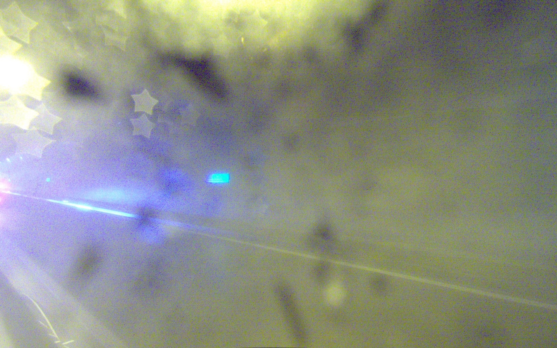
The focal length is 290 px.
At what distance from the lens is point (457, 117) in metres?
5.27

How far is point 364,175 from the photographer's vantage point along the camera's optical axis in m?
6.42

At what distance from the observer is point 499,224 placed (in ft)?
15.5

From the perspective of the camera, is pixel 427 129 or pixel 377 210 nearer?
pixel 427 129

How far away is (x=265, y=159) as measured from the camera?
332 inches

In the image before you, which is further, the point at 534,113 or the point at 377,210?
the point at 377,210

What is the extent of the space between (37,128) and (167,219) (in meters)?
14.6

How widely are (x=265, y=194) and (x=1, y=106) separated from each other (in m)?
13.6

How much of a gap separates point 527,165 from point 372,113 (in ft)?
9.07

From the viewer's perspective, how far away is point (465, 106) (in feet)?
16.9

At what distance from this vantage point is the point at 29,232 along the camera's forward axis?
8.41 meters

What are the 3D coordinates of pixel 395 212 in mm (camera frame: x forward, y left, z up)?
(5865, -2462, -777)

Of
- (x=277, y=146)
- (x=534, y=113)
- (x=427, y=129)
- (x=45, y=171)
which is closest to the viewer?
(x=534, y=113)

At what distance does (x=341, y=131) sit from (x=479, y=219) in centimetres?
319

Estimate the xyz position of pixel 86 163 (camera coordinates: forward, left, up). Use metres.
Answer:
(19.26, 12.47, 0.60)

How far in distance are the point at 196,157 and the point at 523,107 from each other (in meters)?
9.24

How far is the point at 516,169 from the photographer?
4.70 meters

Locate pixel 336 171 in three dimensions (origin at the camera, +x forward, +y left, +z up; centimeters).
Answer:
(688, -148, 4)

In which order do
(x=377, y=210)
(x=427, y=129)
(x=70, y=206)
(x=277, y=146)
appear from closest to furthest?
(x=427, y=129), (x=377, y=210), (x=277, y=146), (x=70, y=206)

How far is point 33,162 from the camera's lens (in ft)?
98.5

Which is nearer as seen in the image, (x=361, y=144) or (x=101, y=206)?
(x=361, y=144)

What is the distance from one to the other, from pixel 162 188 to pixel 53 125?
10.2m

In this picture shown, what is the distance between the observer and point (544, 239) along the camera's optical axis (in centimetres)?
438
